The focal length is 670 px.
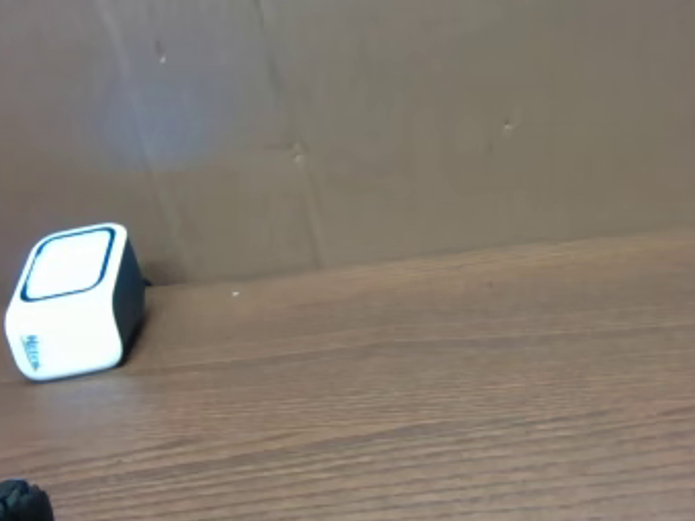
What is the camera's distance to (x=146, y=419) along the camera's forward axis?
47.6 centimetres

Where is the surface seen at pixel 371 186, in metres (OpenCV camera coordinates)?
(0.023, -0.069, 0.623)

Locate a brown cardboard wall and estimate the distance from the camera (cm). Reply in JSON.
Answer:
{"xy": [559, 76], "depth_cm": 55.3}

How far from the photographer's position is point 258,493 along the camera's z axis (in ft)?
1.247

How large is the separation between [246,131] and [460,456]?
376 millimetres

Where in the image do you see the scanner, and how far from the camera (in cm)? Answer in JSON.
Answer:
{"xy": [70, 301], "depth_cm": 54.6}

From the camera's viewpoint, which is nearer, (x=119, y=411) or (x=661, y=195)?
(x=119, y=411)

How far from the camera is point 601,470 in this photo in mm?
338

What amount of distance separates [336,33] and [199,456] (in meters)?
0.362

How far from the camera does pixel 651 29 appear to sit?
524 mm

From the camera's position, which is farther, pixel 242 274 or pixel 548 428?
pixel 242 274

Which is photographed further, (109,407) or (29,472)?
(109,407)

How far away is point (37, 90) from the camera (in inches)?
25.48

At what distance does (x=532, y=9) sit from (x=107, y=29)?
37.2 centimetres

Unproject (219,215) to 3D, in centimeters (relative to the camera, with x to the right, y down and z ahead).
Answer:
(-12.4, -4.4, 66.4)

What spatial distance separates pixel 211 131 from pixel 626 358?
0.416 meters

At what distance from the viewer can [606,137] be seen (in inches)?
22.27

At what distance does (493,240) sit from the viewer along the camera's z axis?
62.1cm

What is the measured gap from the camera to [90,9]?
0.605m
